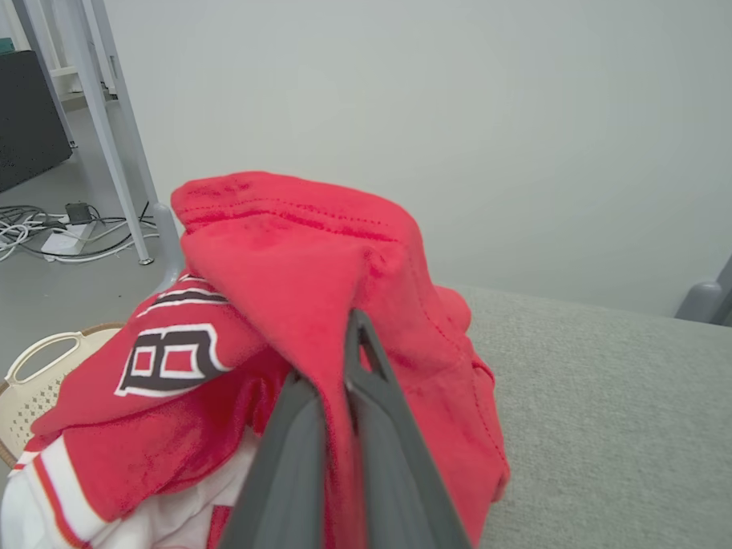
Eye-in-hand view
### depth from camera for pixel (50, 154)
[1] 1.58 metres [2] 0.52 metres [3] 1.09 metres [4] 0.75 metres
1

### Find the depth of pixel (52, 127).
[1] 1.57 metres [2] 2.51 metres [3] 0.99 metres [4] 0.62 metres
1

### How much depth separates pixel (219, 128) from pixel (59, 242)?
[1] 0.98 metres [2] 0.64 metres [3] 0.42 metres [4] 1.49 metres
2

